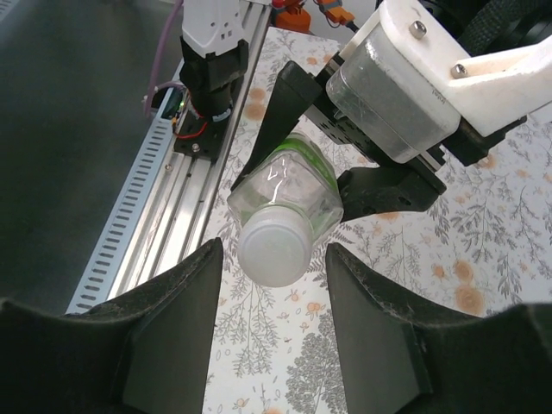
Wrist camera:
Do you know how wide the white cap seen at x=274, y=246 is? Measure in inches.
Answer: roughly 1.2 inches
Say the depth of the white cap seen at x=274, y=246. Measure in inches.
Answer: Depth: 5.6 inches.
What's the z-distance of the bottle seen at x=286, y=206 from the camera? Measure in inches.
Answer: Roughly 6.4 inches.
